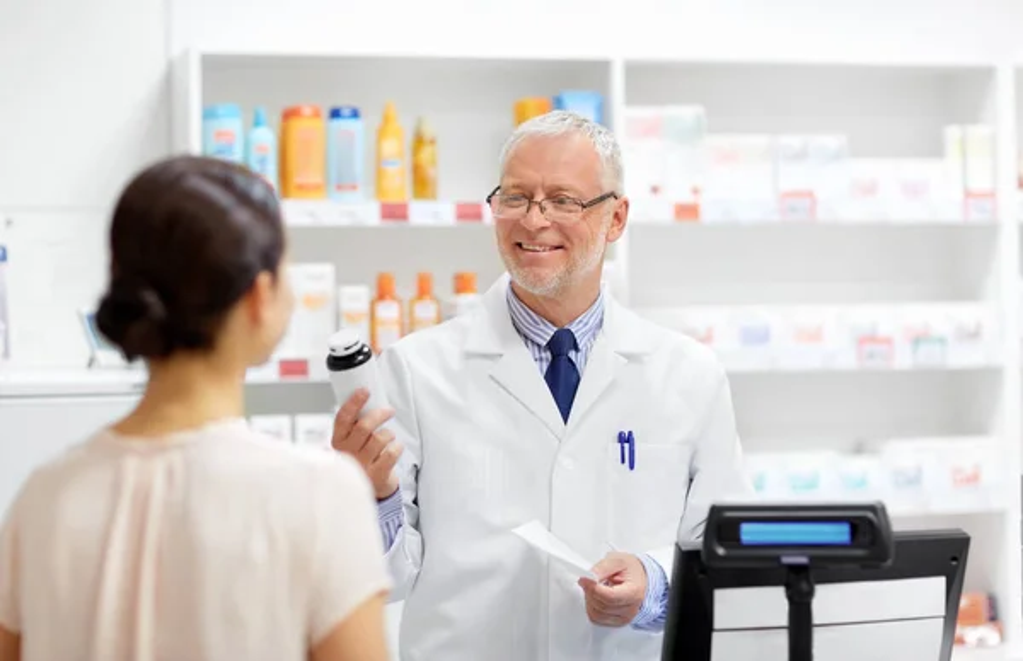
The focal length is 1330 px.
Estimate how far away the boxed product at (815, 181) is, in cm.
394.9
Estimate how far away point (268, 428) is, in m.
3.701
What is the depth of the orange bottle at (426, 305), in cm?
377.0
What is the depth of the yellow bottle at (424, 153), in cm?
385.9
